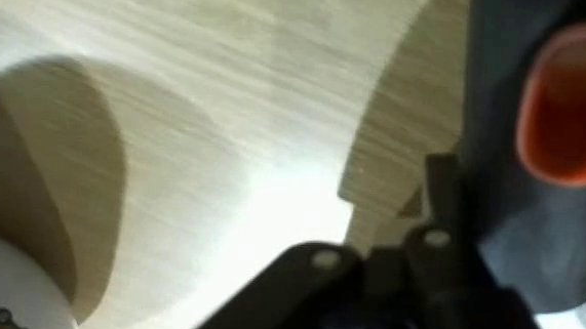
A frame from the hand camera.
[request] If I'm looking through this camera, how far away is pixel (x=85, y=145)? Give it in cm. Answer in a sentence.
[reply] The camera sees pixel (x=85, y=145) at a depth of 31.2 cm.
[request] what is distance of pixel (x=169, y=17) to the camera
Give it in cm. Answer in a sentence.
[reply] The camera is separated from pixel (x=169, y=17) by 26.8 cm.
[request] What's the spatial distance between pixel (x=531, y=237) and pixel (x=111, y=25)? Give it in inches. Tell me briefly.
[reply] Straight-line distance, pixel (x=531, y=237) to pixel (x=111, y=25): 7.4 in.
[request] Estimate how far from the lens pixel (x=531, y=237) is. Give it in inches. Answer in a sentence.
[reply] Pixel (x=531, y=237) is at a depth of 5.3 in.
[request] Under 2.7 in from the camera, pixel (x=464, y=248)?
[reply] nope
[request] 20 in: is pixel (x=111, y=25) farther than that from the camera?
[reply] nope
